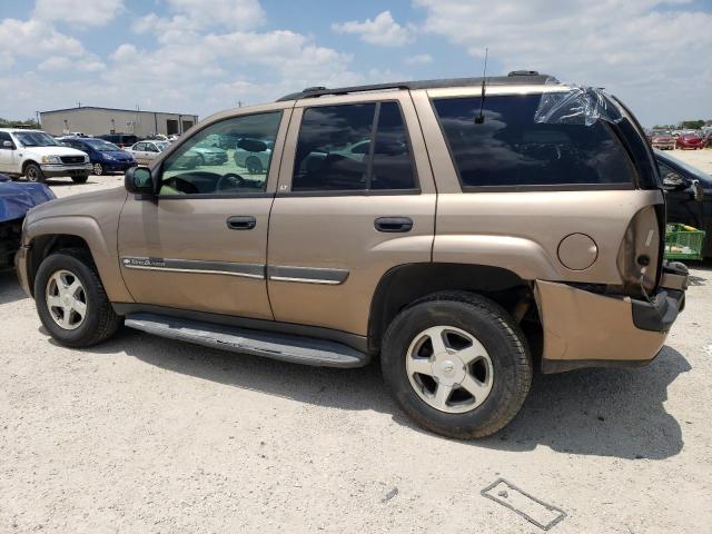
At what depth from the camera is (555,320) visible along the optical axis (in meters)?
2.72

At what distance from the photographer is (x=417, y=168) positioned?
3.02 meters

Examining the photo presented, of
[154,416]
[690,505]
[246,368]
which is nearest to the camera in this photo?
[690,505]

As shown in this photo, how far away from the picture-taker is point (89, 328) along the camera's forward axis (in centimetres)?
423

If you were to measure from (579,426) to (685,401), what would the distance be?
84 centimetres

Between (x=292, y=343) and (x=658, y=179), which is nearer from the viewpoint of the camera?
(x=658, y=179)

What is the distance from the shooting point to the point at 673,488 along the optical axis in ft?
8.43

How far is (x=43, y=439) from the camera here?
10.0 feet

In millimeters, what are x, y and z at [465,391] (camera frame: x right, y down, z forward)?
(610, 691, 3043)

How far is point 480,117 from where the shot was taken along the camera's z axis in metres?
2.93

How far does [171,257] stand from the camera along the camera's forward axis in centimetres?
376

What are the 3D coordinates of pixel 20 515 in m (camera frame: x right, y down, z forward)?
(-1.50, 1.12, 2.45)

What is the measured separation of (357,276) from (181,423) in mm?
1357

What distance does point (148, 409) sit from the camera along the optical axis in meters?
3.39

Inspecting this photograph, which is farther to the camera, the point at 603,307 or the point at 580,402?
the point at 580,402

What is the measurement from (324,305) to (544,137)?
1.54m

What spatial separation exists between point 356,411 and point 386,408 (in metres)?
0.19

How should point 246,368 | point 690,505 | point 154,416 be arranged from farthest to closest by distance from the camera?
point 246,368 > point 154,416 > point 690,505

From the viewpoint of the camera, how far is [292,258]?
10.9 ft

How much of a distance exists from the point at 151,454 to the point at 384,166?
2021mm

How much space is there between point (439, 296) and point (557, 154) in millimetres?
944

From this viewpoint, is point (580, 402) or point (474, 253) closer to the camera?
point (474, 253)

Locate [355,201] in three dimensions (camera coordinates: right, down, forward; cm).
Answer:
(0, -37, 314)
